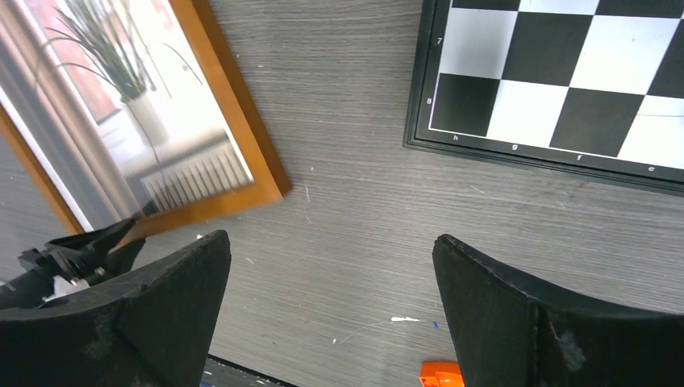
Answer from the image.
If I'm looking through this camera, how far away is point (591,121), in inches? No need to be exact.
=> Its depth is about 8 inches.
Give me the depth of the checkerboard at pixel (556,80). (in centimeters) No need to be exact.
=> It's 19 centimeters away.
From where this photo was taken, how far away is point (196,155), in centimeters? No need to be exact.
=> Point (196,155) sits about 32 centimeters away.
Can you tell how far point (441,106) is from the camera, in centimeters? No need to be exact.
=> That's 22 centimeters.
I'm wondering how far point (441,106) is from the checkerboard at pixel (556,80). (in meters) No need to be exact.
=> Somewhere around 0.06 meters.
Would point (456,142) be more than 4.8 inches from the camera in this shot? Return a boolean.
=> True
